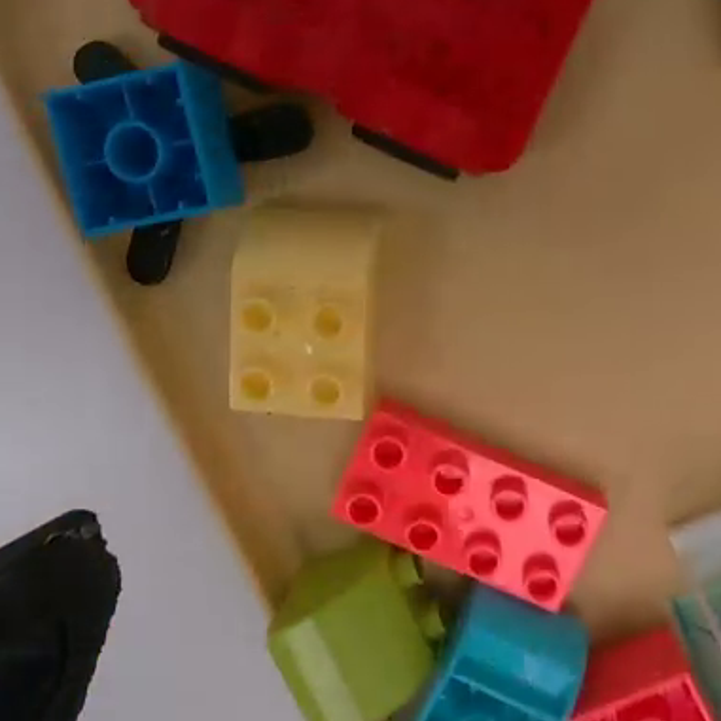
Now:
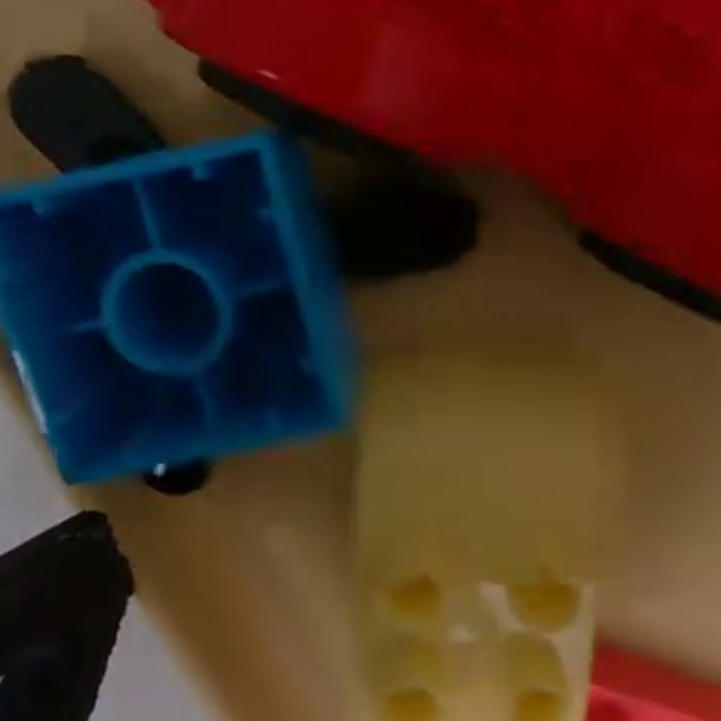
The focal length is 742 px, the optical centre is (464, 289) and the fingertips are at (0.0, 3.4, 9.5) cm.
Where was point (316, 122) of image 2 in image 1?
[214, 62]
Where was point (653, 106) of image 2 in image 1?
[379, 56]
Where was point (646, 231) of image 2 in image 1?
[378, 118]
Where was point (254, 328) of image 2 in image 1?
[178, 163]
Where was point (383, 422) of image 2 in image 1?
[252, 231]
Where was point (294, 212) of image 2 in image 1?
[194, 102]
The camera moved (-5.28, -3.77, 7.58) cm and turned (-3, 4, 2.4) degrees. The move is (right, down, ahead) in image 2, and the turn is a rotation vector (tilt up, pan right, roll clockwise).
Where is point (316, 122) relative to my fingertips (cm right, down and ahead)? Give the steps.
Same point in image 1: (214, 62)
Lens distortion: small
Corrected for the turn = (214, 62) rotated by (3, -4, -2.4) degrees = (139, 24)
Parallax in x = 139 - 316 = -177 px
Pixels from centre = 139 - 464 = -325 px
Depth = (focal length * move right - pixels from centre * move ahead) / parallax = (742 * (-5.28) - (-325) * 7.58) / (-177) = (-3917.76 - (-2463.5)) / (-177) = -1454.26 / (-177) = 8.2 cm
Right of the camera = (x - centre x) * depth / focal length = (316 - 464) * 8.2 / 742 = -1.6 cm
Down from the camera = (y - centre y) * depth / focal length = (122 - 289) * 8.2 / 742 = -1.8 cm
From the fingertips = (right, down, depth) - fingertips = (-1.6, -1.8, 8.2) - (0.0, 3.4, 9.5) = (-1.6, -5.2, -1.3) cm
Between the fingers? no
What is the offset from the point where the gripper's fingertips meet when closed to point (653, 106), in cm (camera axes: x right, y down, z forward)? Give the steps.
Same point in image 1: (379, 56)
Lens distortion: small
Corrected for the turn = (379, 56) rotated by (3, -4, -2.4) degrees = (313, 15)
Parallax in x = 313 - 653 = -340 px
Pixels from centre = 313 - 464 = -151 px
Depth = (focal length * move right - pixels from centre * move ahead) / parallax = (742 * (-5.28) - (-151) * 7.58) / (-340) = (-3917.76 - (-1144.58)) / (-340) = -2773.18 / (-340) = 8.2 cm
Right of the camera = (x - centre x) * depth / focal length = (653 - 464) * 8.2 / 742 = 2.1 cm
Down from the camera = (y - centre y) * depth / focal length = (106 - 289) * 8.2 / 742 = -2.0 cm
From the fingertips = (right, down, depth) - fingertips = (2.1, -2.0, 8.2) - (0.0, 3.4, 9.5) = (2.1, -5.4, -1.3) cm
Between the fingers? no
